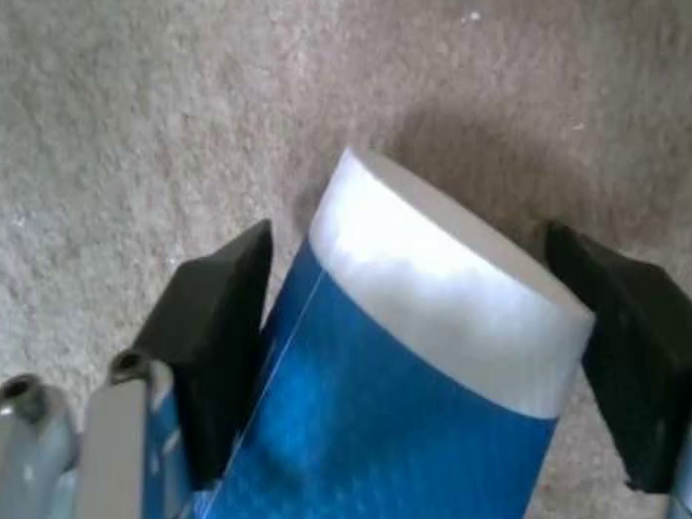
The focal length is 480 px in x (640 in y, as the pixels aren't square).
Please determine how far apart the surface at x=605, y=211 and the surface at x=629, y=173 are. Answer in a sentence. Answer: The 3D distance between the surface at x=605, y=211 and the surface at x=629, y=173 comes to 11 mm.
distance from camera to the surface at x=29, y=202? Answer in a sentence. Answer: Seen from the camera, the surface at x=29, y=202 lies at a depth of 175 mm.
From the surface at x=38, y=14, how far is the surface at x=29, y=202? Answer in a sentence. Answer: The distance from the surface at x=38, y=14 to the surface at x=29, y=202 is 49 mm.
